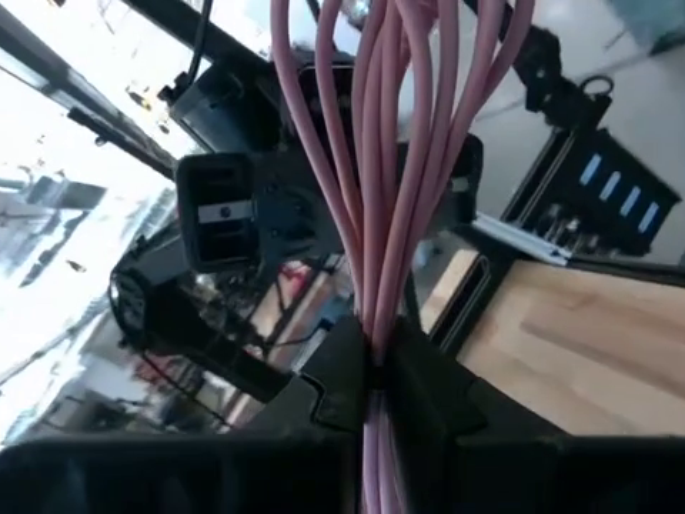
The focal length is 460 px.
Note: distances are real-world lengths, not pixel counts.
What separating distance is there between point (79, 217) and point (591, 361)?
544.0 cm

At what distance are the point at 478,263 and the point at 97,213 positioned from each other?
5.02 metres

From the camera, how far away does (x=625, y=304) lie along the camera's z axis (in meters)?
0.49

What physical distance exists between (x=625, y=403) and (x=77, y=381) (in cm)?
540.6

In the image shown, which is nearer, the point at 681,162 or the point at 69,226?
the point at 681,162

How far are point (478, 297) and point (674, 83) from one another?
2.30m

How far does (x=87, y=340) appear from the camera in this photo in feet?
15.92

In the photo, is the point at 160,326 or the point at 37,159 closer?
the point at 160,326

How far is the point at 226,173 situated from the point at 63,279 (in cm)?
543.4

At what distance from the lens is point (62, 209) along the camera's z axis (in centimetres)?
477.3

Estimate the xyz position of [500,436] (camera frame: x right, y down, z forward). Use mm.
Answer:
(19, 22, 55)

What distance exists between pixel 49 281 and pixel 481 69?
5.64 metres

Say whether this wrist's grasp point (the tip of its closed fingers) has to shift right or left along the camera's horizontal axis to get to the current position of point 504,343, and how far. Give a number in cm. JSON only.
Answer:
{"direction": "right", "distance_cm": 21.4}

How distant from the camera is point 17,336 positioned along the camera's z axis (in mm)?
4661

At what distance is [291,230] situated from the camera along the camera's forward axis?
0.810 feet

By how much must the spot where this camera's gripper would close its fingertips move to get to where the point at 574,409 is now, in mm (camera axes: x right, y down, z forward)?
(230, 137, 364)

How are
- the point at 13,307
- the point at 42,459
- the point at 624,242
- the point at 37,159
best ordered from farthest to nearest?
the point at 13,307, the point at 37,159, the point at 624,242, the point at 42,459

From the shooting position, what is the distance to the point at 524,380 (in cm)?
56.0

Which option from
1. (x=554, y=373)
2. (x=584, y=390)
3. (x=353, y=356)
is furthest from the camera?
(x=554, y=373)

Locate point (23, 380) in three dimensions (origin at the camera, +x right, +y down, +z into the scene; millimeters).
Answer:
(-3184, 1232, 4545)

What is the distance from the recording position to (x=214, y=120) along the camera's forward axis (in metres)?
0.31

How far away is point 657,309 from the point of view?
45.5cm

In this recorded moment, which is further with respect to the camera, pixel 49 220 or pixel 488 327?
pixel 49 220

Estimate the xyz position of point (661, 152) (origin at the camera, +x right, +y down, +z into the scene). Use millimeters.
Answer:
(1429, -470, 2056)

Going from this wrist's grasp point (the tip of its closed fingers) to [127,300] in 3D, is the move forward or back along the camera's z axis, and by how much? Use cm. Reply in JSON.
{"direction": "forward", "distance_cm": 38.5}

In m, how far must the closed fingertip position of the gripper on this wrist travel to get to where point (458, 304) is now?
0.68

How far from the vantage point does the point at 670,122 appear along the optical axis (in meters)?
2.13
